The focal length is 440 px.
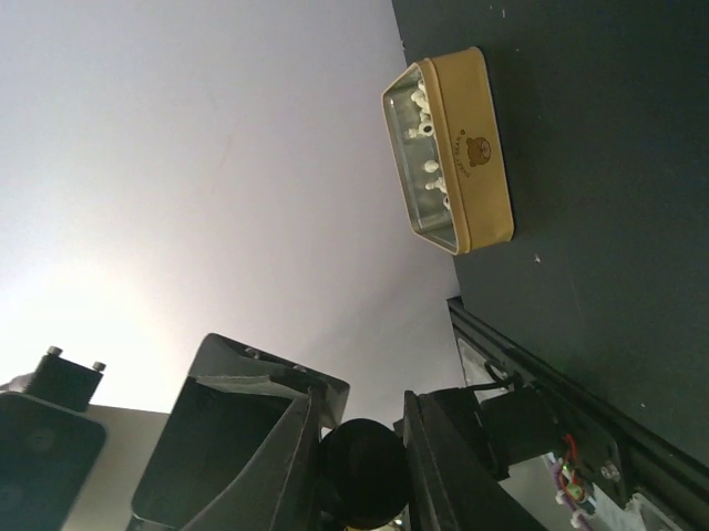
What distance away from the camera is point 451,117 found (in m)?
0.38

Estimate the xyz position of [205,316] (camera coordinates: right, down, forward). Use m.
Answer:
(-0.229, 0.080, 0.686)

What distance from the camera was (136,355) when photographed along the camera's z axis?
68.2 cm

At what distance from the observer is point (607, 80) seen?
0.24 m

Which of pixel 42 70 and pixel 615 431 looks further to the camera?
pixel 42 70

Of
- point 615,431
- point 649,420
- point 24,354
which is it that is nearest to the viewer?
point 649,420

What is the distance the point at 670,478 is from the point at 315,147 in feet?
1.86

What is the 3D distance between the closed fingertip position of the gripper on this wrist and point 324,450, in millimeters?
11

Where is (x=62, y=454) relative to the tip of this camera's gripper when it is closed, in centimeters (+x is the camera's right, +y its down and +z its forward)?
(-10.8, 3.5, 6.2)

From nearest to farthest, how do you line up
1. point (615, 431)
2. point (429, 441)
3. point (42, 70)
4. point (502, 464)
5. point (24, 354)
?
point (429, 441) → point (615, 431) → point (502, 464) → point (42, 70) → point (24, 354)

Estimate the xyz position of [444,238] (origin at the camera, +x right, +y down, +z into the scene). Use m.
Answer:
(0.108, -0.032, 0.494)

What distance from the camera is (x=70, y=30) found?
611 mm

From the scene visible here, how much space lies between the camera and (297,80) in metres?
0.65

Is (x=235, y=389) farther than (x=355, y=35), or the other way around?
(x=355, y=35)

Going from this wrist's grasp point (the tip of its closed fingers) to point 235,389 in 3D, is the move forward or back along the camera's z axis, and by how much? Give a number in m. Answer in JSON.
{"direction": "forward", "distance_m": 0.072}

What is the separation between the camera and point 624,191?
0.25 m

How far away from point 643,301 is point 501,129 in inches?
7.47

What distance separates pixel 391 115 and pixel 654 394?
1.351ft

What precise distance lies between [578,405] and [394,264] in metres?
0.39

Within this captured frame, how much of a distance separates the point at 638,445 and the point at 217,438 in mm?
303

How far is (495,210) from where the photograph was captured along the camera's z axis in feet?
1.31

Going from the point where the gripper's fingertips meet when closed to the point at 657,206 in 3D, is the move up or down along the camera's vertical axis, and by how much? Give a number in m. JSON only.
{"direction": "up", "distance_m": 0.066}

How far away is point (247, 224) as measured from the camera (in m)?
0.67

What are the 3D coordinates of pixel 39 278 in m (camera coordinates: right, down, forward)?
(-0.470, 0.017, 0.649)

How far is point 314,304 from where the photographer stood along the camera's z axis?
2.306 ft

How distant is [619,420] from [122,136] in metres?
0.70
